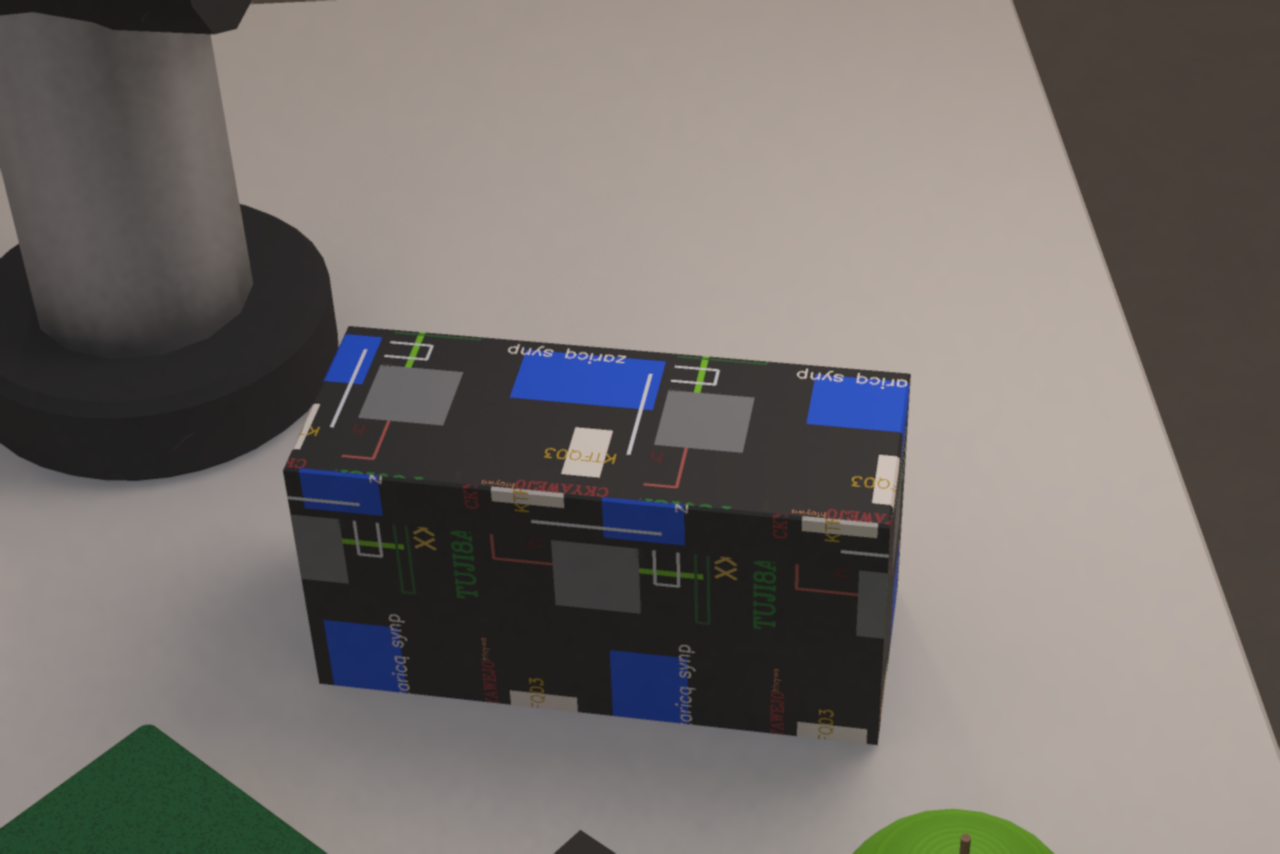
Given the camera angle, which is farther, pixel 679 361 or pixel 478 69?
pixel 478 69

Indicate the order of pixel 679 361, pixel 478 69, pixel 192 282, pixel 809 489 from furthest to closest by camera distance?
pixel 478 69, pixel 192 282, pixel 679 361, pixel 809 489

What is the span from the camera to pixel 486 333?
2.715ft

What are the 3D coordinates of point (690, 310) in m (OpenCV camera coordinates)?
(0.019, -0.043, 0.835)

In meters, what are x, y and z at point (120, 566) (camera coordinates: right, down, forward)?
(-0.170, 0.046, 0.735)

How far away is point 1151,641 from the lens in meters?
0.695

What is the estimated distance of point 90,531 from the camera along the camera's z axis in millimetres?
749

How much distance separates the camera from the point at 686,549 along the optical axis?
0.627m

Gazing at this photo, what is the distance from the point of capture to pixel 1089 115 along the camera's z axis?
7.501ft

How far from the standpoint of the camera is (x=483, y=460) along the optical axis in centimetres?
63.5

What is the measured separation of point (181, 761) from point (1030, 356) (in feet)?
1.128

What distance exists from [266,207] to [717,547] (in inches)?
13.49

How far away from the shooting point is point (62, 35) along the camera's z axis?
26.98 inches

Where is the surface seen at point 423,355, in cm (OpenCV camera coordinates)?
(-6.5, -2.1, 67.3)

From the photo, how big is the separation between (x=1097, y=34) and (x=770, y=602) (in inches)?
74.55

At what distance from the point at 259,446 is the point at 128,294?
7.0 cm

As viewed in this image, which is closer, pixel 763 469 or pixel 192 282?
pixel 763 469

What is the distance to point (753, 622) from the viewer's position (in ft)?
2.103

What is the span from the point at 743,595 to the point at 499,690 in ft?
0.294

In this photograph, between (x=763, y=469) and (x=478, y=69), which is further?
(x=478, y=69)

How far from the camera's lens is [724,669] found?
25.80 inches

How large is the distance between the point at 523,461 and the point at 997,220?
309 millimetres

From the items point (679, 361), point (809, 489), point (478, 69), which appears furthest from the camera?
point (478, 69)
